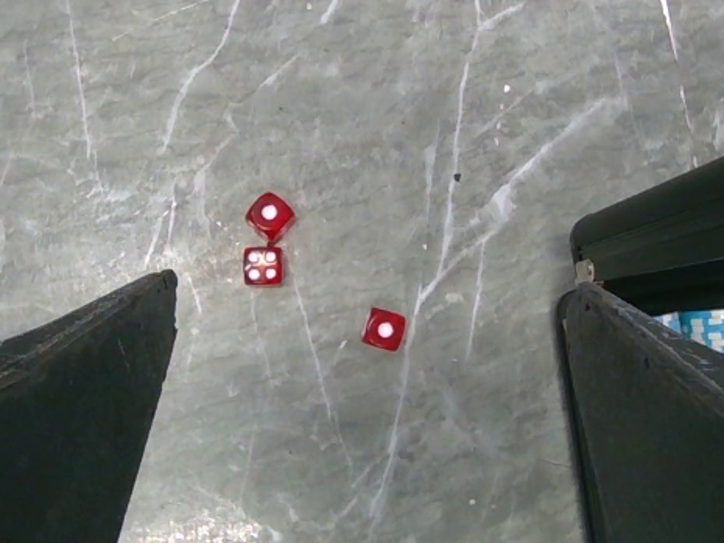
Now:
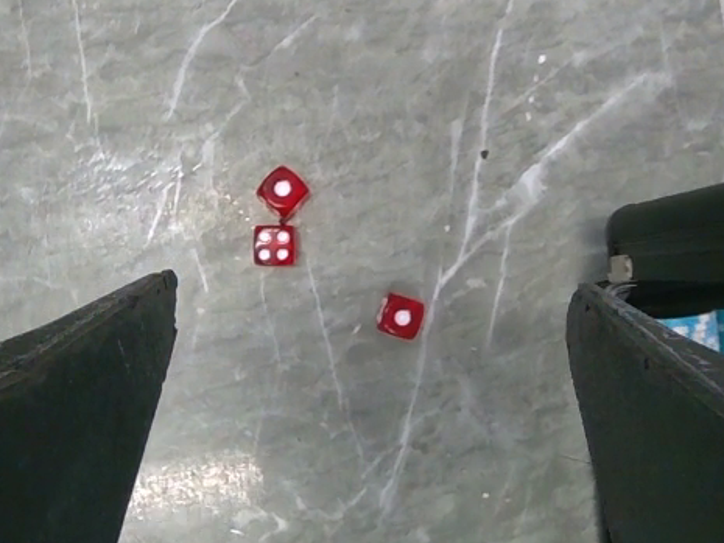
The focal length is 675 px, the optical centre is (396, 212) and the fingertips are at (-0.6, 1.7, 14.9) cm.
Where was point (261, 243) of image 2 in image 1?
[251, 264]
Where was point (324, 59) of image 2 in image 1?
[306, 95]
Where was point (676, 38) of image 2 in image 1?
[630, 65]
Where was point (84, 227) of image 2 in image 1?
[85, 255]
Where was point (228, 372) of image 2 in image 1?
[221, 389]
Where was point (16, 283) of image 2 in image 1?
[20, 310]
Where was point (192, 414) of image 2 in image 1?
[187, 431]
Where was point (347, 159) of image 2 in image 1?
[330, 185]
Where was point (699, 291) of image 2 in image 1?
[660, 295]
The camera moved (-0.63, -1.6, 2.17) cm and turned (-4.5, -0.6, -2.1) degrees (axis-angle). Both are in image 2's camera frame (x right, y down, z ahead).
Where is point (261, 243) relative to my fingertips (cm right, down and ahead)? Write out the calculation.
Same point in image 1: (251, 264)
Lens distortion: small
Without the rotation = (251, 264) rotated by (4.5, 0.6, 2.1) degrees = (258, 206)
Parallax in y = 206 − 243 = -37 px
Pixels from centre = 206 − 212 = -6 px
Depth = (focal length × move down − pixels from centre × move ahead) ÷ parallax = (675 × (-1.6) − (-6) × 2.17) ÷ (-37) = (-1080 − (-13.02)) ÷ (-37) = -1066.98 ÷ (-37) = 28.8 cm
Right of the camera = (x − centre x) × depth ÷ focal length = (261 − 396) × 28.8 ÷ 675 = -5.8 cm
Down from the camera = (y − centre y) × depth ÷ focal length = (243 − 212) × 28.8 ÷ 675 = 1.3 cm
Offset = (right, down, depth) − fingertips = (-5.8, 1.3, 28.8) − (-0.6, 1.7, 14.9) = (-5.2, -0.4, 13.9) cm
Between the fingers? no
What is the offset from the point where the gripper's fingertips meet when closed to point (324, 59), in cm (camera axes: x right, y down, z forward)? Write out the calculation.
Same point in image 1: (306, 95)
Lens distortion: small
Without the rotation = (306, 95) rotated by (4.5, 0.6, 2.1) degrees = (317, 37)
Parallax in y = 37 − 59 = -22 px
Pixels from centre = 37 − 212 = -175 px
Depth = (focal length × move down − pixels from centre × move ahead) ÷ parallax = (675 × (-1.6) − (-175) × 2.17) ÷ (-22) = (-1080 − (-379.75)) ÷ (-22) = -700.25 ÷ (-22) = 31.8 cm
Right of the camera = (x − centre x) × depth ÷ focal length = (324 − 396) × 31.8 ÷ 675 = -3.4 cm
Down from the camera = (y − centre y) × depth ÷ focal length = (59 − 212) × 31.8 ÷ 675 = -7.2 cm
Offset = (right, down, depth) − fingertips = (-3.4, -7.2, 31.8) − (-0.6, 1.7, 14.9) = (-2.8, -8.9, 16.9) cm
Between the fingers? no
